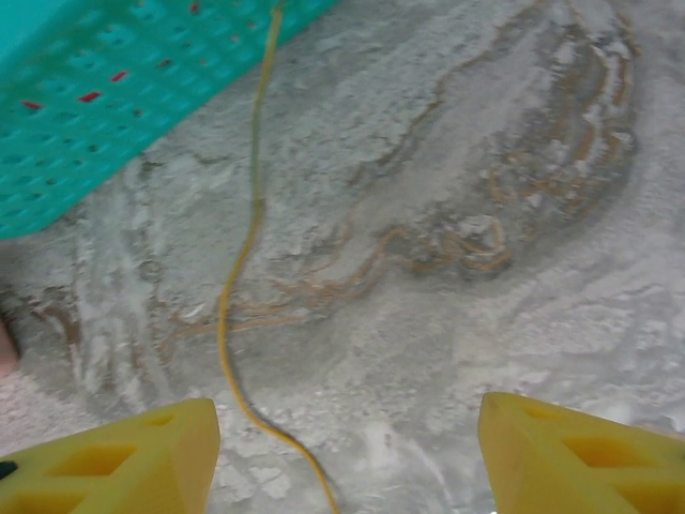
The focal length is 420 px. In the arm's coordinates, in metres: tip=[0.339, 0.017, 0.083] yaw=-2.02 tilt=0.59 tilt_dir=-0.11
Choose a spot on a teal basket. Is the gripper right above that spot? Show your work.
Teal basket: at (101, 75)
Going straight down, the gripper lands at: (386, 367)
Gap right in the image ≈ -0.068 m
Gap up in the image ≈ 0.088 m
Image right, in the arm's axes = (cos(yaw), sin(yaw)) = (cos(-2.02), sin(-2.02)) = (-0.434, -0.901)
Image up, in the arm's axes = (-sin(yaw), cos(yaw)) = (0.901, -0.434)
Move = gap right * image right + gap up * image up = -0.068 * (-0.434, -0.901) + 0.088 * (0.901, -0.434) = (0.109, 0.023) m
Target = tip + move = (0.339, 0.017) + (0.109, 0.023) = (0.448, 0.040) m
Distance to move = sqrt(0.109^2 + 0.023^2) = 0.111 m
Lined up (within 0.02 m)? 0.111 >= 0.02, so no
